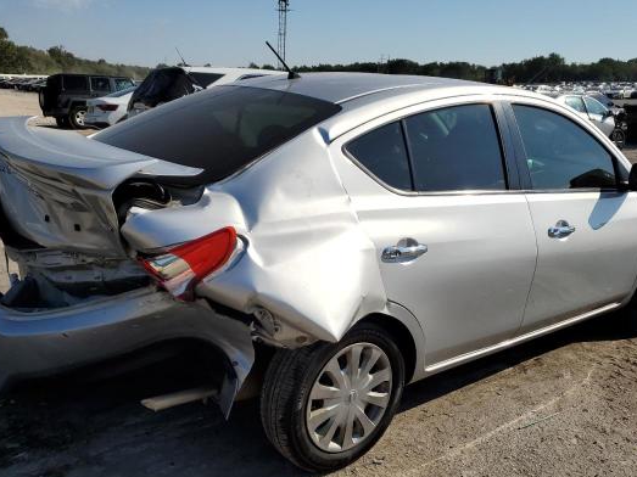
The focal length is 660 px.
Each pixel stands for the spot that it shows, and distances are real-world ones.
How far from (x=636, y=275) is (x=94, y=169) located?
11.6 feet

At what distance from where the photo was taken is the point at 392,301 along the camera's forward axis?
2875mm

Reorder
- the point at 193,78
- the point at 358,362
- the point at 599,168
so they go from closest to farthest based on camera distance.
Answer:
the point at 358,362 < the point at 599,168 < the point at 193,78

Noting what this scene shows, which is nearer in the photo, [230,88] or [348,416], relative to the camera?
[348,416]

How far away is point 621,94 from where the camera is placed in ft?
200

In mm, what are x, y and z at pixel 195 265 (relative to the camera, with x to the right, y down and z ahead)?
(-447, 100, 2409)

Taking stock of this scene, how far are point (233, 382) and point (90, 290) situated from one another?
731mm

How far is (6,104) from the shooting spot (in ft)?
123

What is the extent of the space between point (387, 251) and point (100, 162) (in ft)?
4.03

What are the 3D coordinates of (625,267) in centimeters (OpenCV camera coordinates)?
(198, 18, 419)

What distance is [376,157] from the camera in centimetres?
302

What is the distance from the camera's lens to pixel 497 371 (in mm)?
4075

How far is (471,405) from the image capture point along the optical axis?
3.62m

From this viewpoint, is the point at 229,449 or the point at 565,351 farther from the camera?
the point at 565,351

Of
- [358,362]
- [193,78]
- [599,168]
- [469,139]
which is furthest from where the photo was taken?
[193,78]

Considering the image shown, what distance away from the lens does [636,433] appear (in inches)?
133

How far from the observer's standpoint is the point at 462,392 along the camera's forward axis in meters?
3.79

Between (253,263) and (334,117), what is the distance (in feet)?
3.03

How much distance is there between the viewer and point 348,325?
8.57 feet

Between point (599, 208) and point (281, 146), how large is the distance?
216 centimetres

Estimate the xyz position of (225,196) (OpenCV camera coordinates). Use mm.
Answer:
(-364, -165, 2613)

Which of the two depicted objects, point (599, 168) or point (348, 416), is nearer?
point (348, 416)

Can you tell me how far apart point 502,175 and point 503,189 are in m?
0.07
